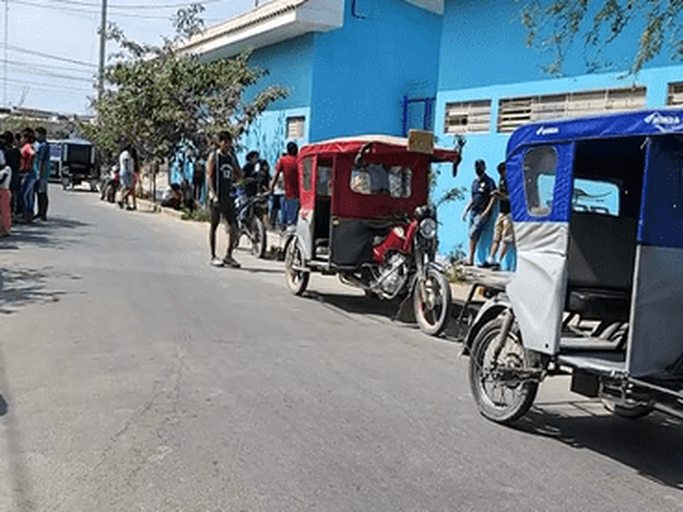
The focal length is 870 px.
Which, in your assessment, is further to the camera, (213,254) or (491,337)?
(213,254)

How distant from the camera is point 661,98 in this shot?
39.8ft

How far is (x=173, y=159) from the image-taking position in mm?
26531

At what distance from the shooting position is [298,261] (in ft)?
39.1

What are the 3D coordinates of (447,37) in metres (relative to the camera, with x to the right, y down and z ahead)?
(1.96, -4.09, 16.68)

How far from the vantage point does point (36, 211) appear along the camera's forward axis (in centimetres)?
2091

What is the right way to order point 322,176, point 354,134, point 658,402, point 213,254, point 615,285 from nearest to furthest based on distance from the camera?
point 658,402
point 615,285
point 322,176
point 213,254
point 354,134

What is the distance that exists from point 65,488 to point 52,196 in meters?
28.8

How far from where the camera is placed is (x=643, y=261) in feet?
17.8

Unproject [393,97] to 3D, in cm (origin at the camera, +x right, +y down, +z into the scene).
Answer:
(134, -417, 2318)

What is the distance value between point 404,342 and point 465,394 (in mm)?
2192

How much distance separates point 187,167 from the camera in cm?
3150

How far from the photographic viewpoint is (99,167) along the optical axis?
39.6 m

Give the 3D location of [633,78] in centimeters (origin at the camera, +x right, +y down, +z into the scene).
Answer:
(390, -237, 1206)

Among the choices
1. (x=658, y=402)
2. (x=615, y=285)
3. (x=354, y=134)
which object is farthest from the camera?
(x=354, y=134)

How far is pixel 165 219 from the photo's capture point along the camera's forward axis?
23.8 meters

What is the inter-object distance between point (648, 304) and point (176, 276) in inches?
327

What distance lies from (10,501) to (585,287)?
4132 mm

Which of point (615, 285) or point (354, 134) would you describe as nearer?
point (615, 285)

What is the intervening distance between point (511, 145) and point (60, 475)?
3.93m

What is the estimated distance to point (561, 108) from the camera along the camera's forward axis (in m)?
14.0

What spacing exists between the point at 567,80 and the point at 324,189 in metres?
4.61
